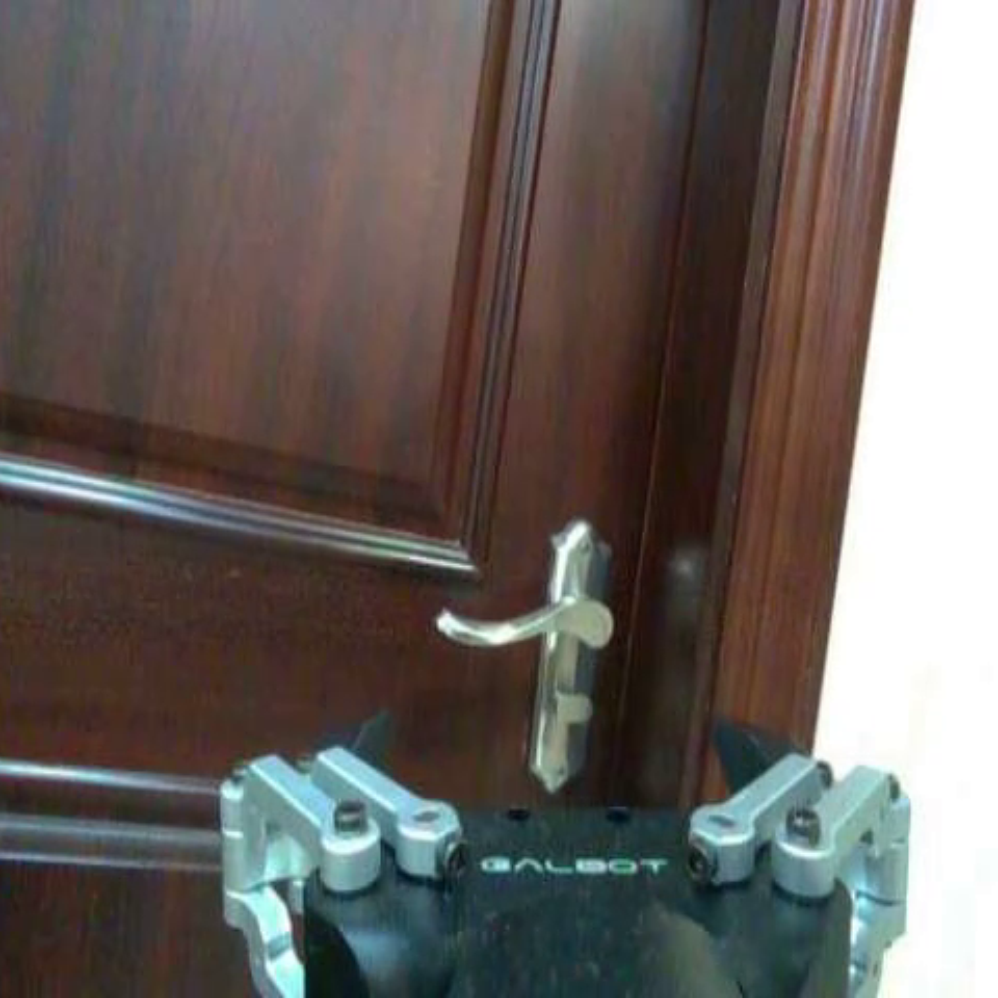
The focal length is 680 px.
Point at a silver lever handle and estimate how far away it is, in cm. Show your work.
Pixel: (581, 618)
Edges: (437, 623), (612, 623)
Apparent size = 612 − 437 = 175 px
True size ≈ 12.4 cm
Depth = focal length × true size / apparent size = 680 × 12.4 / 175 = 48.2 cm
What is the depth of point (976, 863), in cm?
48.6
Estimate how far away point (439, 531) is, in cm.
48.5
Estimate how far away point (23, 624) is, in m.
0.419
